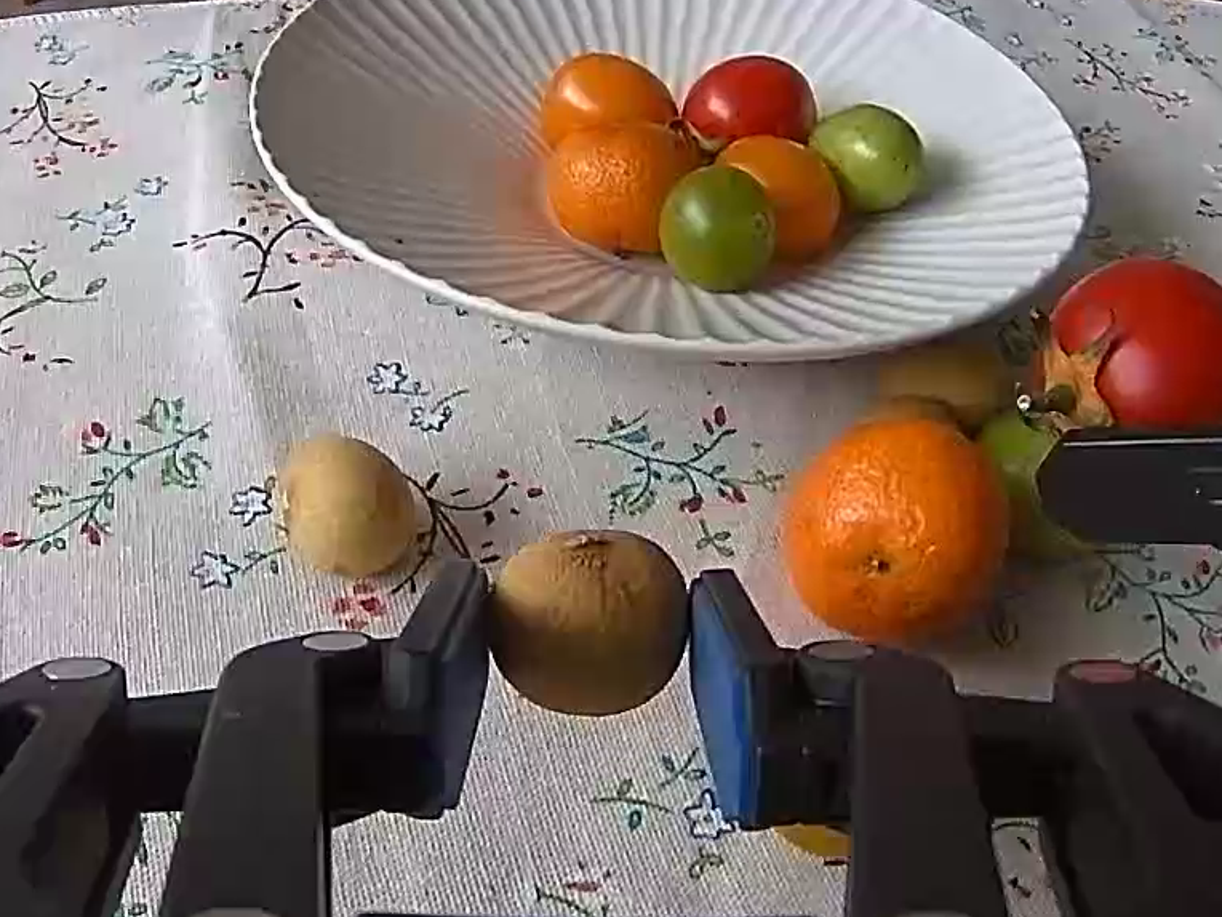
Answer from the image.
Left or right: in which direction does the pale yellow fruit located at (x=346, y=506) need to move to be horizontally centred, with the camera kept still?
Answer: right
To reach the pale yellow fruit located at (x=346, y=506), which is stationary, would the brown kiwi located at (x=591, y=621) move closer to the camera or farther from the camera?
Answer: farther
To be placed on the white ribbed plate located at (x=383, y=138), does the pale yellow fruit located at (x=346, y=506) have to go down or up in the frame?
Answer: up
